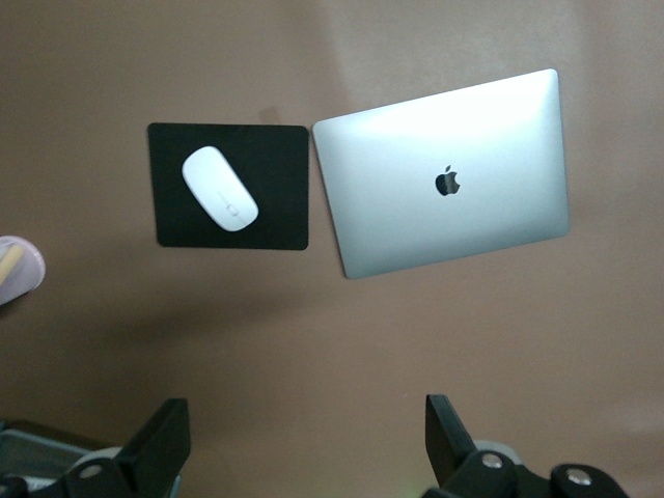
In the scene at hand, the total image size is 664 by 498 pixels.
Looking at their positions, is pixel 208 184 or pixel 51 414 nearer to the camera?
pixel 208 184

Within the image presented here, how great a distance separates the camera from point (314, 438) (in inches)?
24.53

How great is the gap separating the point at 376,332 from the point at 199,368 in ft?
0.87

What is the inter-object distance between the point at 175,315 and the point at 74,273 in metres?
0.15

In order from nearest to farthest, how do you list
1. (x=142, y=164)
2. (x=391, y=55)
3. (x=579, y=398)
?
(x=391, y=55)
(x=142, y=164)
(x=579, y=398)

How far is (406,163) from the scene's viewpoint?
0.51 meters

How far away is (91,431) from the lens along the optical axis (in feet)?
2.05

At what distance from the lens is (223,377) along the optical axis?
597 millimetres

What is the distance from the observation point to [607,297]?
557 millimetres

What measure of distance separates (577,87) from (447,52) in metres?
0.17

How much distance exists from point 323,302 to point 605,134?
0.42m

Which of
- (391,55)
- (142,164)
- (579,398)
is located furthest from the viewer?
(579,398)

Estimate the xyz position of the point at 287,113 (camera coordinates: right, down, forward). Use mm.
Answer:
(-59, -174, 499)

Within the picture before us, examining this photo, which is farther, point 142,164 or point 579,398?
point 579,398

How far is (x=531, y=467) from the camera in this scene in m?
0.63

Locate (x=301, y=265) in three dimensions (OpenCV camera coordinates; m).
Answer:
(-0.046, 0.016, 0.550)

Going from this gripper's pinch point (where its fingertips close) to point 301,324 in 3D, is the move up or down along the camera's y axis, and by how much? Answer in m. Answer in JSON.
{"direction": "down", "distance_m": 0.038}

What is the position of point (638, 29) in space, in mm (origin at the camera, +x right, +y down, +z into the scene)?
(356, -263, 469)

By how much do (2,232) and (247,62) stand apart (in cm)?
40.6

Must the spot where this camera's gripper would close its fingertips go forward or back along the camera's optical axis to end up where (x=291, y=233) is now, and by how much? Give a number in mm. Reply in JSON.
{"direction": "forward", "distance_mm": 374}

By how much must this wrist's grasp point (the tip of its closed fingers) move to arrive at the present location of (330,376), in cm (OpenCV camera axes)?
(0.3, 11.9, 43.0)

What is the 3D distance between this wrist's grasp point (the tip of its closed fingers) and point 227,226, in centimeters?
39.0

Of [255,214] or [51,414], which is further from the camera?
[51,414]

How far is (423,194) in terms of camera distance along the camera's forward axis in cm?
51.8

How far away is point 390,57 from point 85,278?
503 millimetres

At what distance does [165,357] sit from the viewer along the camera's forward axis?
590 millimetres

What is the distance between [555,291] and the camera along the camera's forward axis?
556mm
